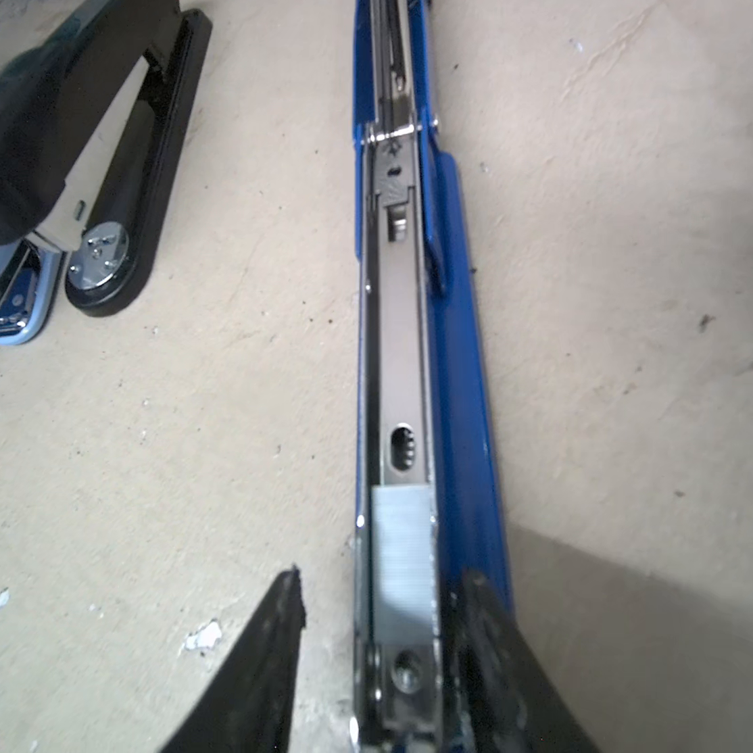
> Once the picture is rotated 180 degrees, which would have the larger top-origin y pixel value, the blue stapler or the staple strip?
The blue stapler.
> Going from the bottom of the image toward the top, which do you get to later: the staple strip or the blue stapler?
The blue stapler.
